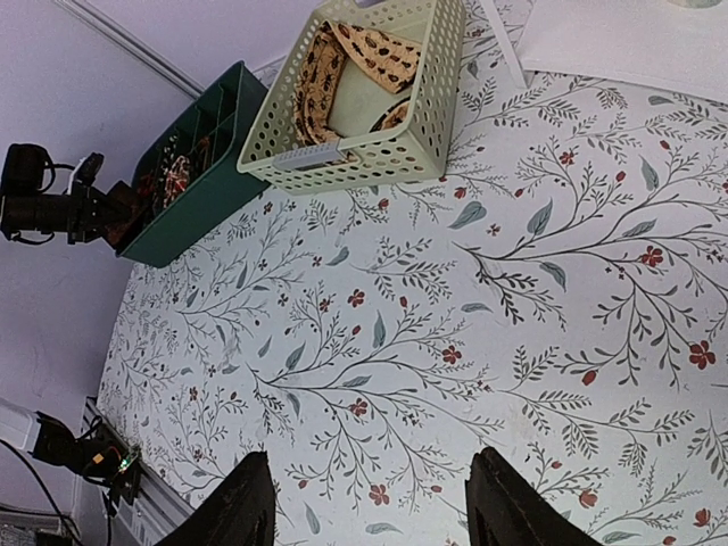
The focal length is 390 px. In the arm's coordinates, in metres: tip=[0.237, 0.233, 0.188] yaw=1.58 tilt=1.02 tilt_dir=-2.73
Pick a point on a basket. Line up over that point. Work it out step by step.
Basket: pixel (407, 152)
Spot straight below the gripper: (516, 446)
Offset right in the image ≈ -0.037 m
Offset up in the image ≈ 0.224 m
Image right, in the arm's axes = (cos(yaw), sin(yaw)) = (cos(1.58), sin(1.58)) = (-0.009, 1.000)
Image up, in the arm's axes = (-sin(yaw), cos(yaw)) = (-1.000, -0.009)
Move = offset right × image right + offset up × image up = -0.037 × (-0.009, 1.000) + 0.224 × (-1.000, -0.009) = (-0.224, -0.039) m
Target = tip + move = (0.237, 0.233) + (-0.224, -0.039) = (0.013, 0.194) m
Distance to move = √((-0.224)² + (-0.039)²) = 0.227 m
Already lined up (within 0.02 m)? 0.227 ≥ 0.02, so no
